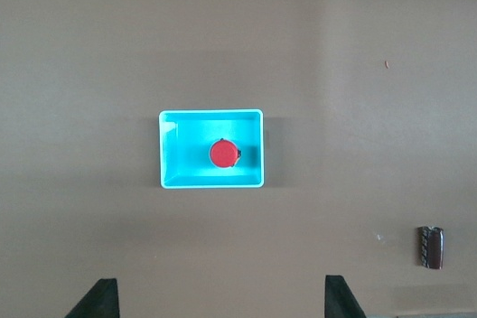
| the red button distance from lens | 48 centimetres |
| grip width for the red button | 4 centimetres |
